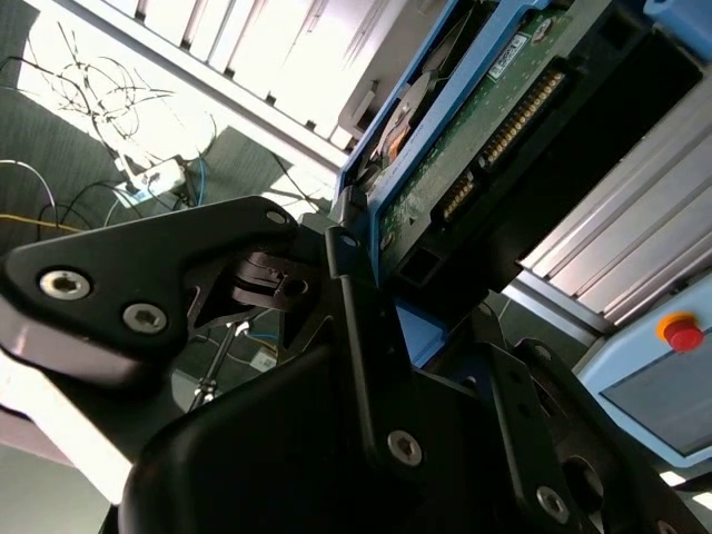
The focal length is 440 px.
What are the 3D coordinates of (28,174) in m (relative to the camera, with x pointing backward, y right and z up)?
(-1.355, -1.016, 0.283)

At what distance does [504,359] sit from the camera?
0.336ft

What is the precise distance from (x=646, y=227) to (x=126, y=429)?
46.9 cm

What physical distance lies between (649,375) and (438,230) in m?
0.475

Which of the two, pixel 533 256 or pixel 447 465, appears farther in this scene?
pixel 533 256

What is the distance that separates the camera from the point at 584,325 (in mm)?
478

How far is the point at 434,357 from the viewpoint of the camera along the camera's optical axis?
0.128 m

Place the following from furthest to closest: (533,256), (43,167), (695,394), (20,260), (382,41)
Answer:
(43,167)
(695,394)
(533,256)
(382,41)
(20,260)

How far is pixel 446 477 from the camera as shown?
7.2 centimetres

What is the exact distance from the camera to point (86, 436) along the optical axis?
6.3 centimetres

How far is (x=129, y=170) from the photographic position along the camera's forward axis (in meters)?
1.326

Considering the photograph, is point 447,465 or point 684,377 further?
point 684,377

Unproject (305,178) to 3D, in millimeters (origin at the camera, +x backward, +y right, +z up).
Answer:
(-1317, -147, 258)

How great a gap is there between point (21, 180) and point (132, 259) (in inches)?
65.27

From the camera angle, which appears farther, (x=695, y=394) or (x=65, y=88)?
(x=65, y=88)

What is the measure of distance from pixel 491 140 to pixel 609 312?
44.0cm

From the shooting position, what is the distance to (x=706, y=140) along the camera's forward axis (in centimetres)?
36.6

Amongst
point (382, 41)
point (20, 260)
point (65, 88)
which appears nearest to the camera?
point (20, 260)

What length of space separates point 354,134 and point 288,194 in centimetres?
99.2

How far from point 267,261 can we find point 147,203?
1429 mm

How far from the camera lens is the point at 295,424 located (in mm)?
68

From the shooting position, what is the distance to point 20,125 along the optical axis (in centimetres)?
128.5

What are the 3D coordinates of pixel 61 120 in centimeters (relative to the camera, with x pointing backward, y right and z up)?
(-127.0, -85.5, 42.1)
